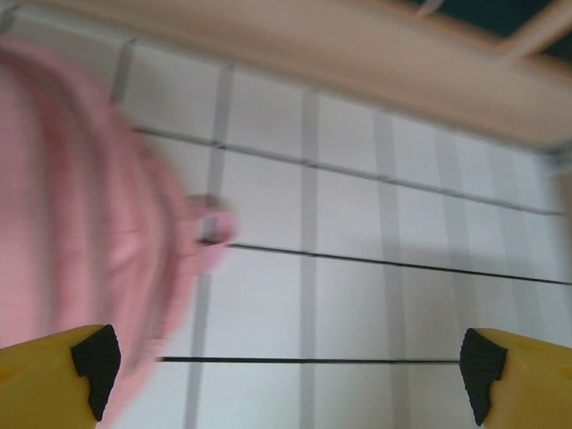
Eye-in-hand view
For this image, determine the depth of the spot at (265,355).
310 millimetres
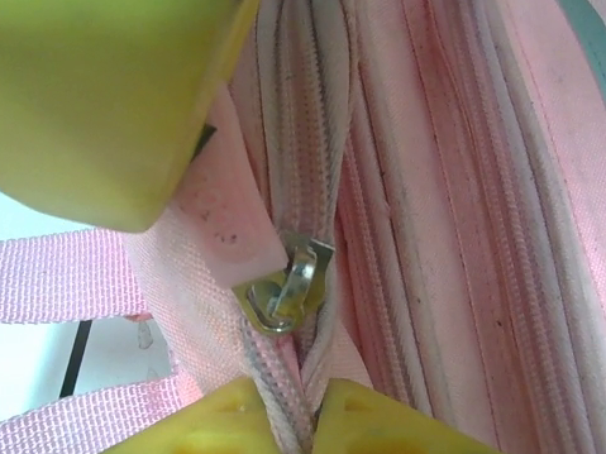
For this image, determine the depth of the spot at (214,440).
70 millimetres
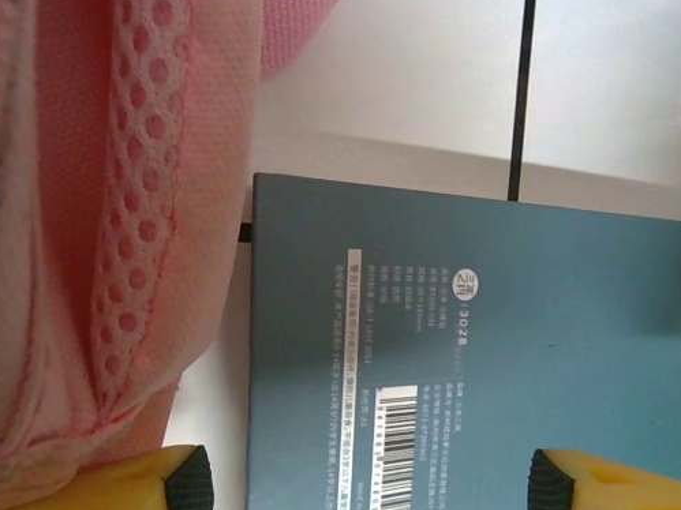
For this image, determine the depth of the spot at (284,22).
113 millimetres
